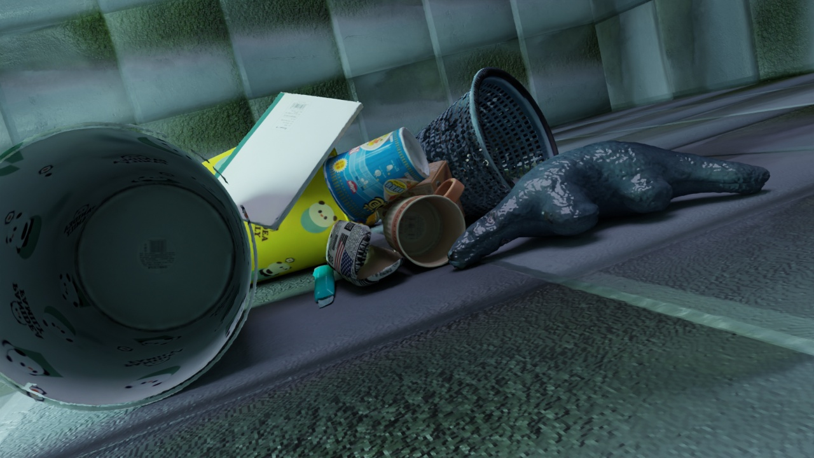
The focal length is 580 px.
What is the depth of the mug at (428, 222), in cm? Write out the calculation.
Opposite edges: (444, 181), (443, 264)
Actual span ≈ 10.2 cm
Apparent span = √((444 − 443)² + (264 − 181)²) = 83 px
Depth = focal length × actual span ÷ apparent span = 580 × 10.2 ÷ 83 = 71.3 cm
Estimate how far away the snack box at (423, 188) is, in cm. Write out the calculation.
Opposite edges: (378, 212), (462, 208)
Actual span ≈ 12.0 cm
Apparent span = √((462 − 378)² + (212 − 208)²) = 84 px
Depth = focal length × actual span ÷ apparent span = 580 × 12.0 ÷ 84 = 82.9 cm
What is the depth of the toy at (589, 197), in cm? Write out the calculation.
Opposite edges: (448, 255), (769, 172)
Actual span ≈ 37.8 cm
Apparent span = √((769 − 448)² + (255 − 172)²) = 332 px
Depth = focal length × actual span ÷ apparent span = 580 × 37.8 ÷ 332 = 66.0 cm
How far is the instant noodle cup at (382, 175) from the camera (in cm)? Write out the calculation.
Opposite edges: (335, 200), (416, 139)
Actual span ≈ 13.0 cm
Apparent span = √((416 − 335)² + (200 − 139)²) = 101 px
Depth = focal length × actual span ÷ apparent span = 580 × 13.0 ÷ 101 = 74.7 cm
